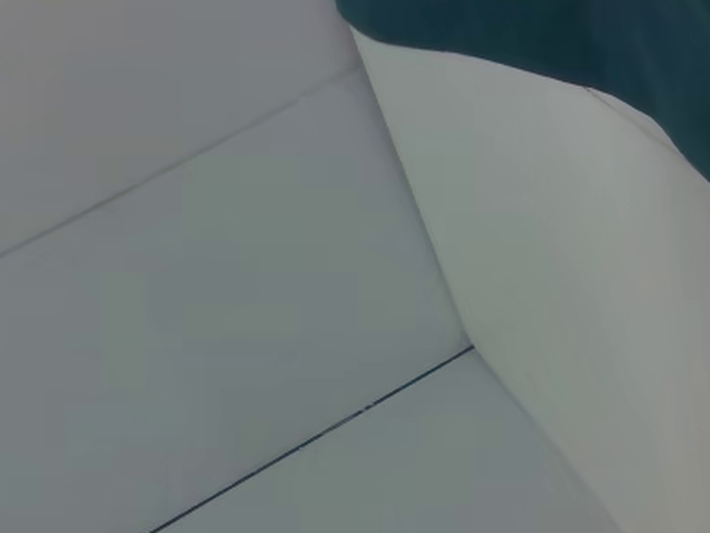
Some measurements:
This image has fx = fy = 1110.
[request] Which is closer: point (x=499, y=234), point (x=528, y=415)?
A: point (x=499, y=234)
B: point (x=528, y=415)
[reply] A: point (x=499, y=234)
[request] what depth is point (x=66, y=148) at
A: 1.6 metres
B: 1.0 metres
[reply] B: 1.0 metres
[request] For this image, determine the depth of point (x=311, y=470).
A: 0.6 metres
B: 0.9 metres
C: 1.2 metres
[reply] C: 1.2 metres
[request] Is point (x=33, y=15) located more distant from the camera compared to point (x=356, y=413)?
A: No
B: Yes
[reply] A: No
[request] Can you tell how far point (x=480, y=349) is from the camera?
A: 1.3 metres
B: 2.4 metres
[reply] A: 1.3 metres
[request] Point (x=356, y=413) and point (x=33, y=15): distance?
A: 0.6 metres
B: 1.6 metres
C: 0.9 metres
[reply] A: 0.6 metres
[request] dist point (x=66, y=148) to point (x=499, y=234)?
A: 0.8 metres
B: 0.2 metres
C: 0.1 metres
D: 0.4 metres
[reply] D: 0.4 metres
